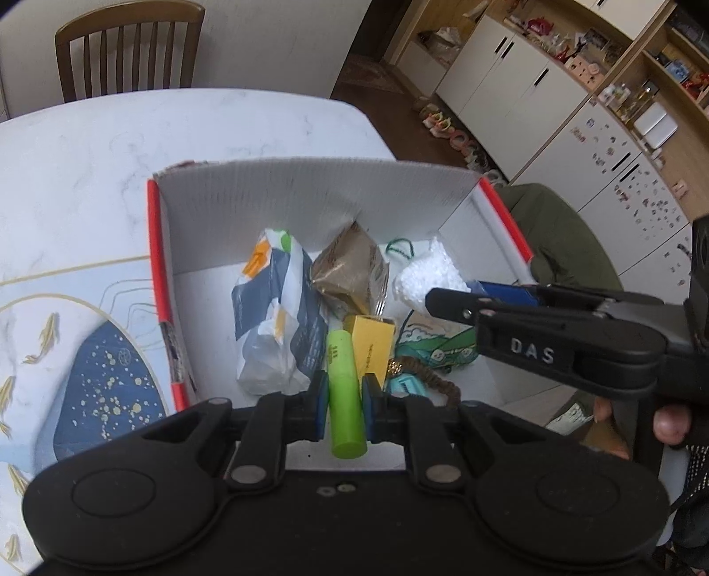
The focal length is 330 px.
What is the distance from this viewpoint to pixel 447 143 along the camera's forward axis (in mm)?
2041

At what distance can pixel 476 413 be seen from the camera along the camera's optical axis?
0.086m

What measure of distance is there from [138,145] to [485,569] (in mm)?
423

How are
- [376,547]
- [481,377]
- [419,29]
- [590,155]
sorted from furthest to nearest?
1. [419,29]
2. [590,155]
3. [481,377]
4. [376,547]

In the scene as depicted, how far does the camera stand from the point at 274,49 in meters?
0.862

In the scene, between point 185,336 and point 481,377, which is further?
point 481,377

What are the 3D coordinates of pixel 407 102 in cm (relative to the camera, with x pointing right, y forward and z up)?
(45.5, 217.2, 153.3)

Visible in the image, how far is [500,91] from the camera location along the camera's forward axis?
5.187ft

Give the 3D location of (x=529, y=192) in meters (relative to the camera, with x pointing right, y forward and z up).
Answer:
(0.367, 0.569, 0.223)

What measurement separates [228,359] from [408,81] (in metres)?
2.850

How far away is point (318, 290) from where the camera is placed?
0.741ft

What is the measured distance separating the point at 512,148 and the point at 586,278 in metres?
1.533

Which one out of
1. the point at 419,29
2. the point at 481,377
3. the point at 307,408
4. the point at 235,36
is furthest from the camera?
the point at 419,29

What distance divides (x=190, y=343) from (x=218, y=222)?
0.090 m

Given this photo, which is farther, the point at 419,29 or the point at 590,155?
the point at 419,29

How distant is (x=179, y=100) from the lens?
34.0cm

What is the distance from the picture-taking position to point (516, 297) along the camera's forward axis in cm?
19.2

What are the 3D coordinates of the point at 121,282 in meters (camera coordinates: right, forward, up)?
(-0.185, 0.224, 0.016)

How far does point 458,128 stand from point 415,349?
7.518 ft

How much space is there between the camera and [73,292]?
203 millimetres

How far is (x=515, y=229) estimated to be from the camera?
0.257 m

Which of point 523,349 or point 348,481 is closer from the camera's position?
point 348,481

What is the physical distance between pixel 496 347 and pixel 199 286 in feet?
0.717
